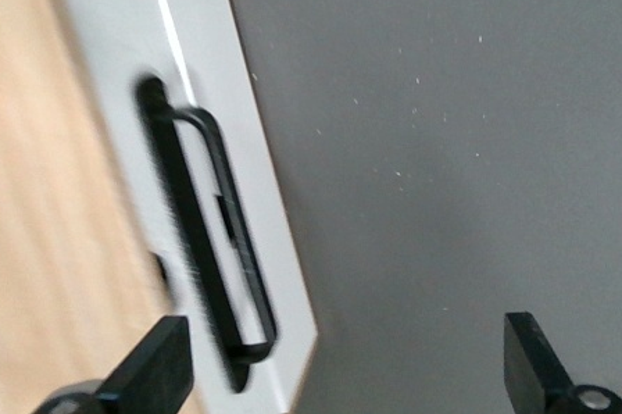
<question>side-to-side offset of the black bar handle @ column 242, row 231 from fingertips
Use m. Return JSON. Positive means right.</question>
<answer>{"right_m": -0.073}</answer>
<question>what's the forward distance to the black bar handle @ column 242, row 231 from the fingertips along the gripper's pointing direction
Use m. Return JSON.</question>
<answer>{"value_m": 0.153}</answer>
